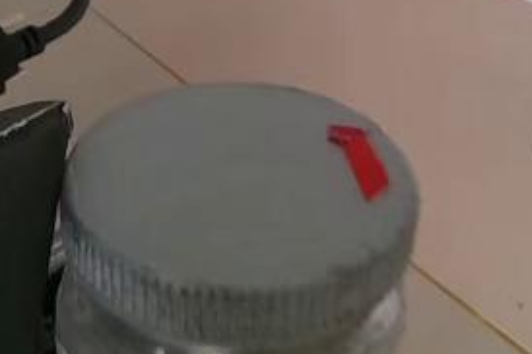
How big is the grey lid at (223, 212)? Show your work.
True span ≈ 4.3 cm
Edges: (63, 212), (416, 212)
Span in pixels = 416 - 63 = 353 px
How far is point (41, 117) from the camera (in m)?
0.095
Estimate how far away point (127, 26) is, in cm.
60.9
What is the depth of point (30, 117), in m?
0.093
